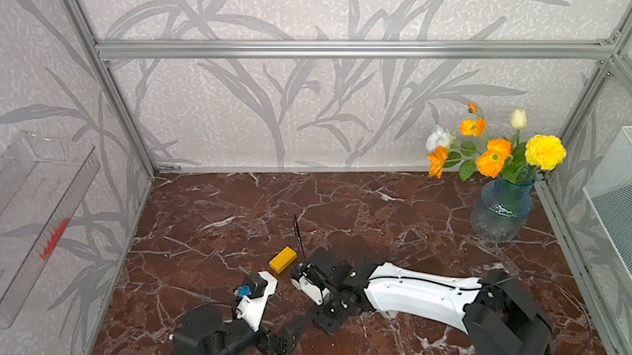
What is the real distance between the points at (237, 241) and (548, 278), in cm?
77.4
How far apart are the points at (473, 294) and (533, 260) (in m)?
0.595
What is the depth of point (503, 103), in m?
1.114
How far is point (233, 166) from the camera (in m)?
1.267
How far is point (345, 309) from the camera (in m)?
0.692
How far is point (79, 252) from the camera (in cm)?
93.6
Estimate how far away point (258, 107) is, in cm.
110.5
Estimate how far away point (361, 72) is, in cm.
103.5
